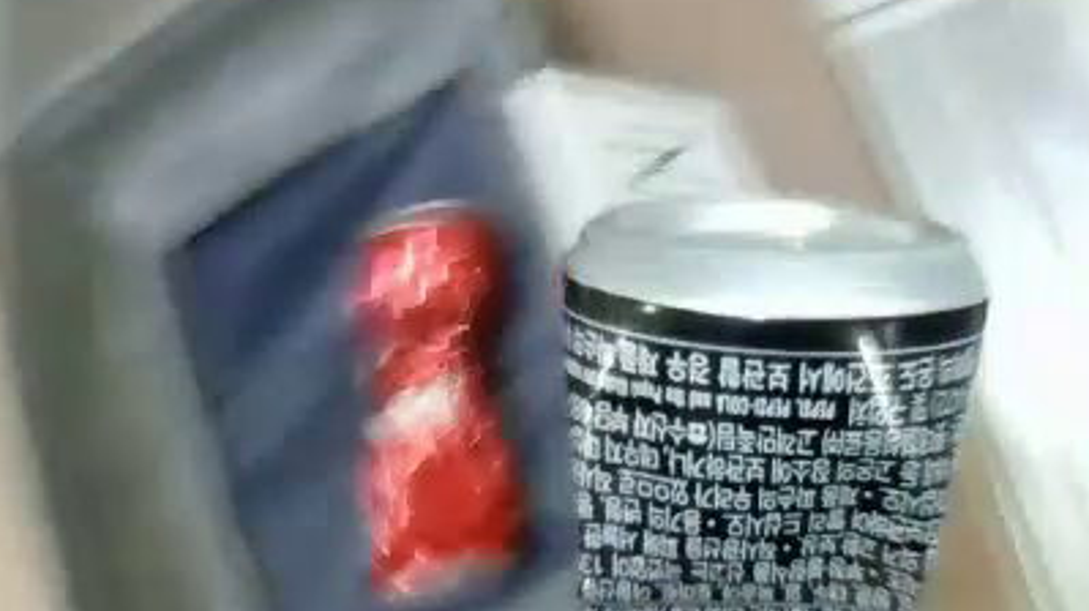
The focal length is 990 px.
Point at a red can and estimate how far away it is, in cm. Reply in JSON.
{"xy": [443, 500], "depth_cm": 35.8}
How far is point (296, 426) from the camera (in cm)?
39.7
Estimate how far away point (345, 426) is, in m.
0.392
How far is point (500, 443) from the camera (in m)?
0.371
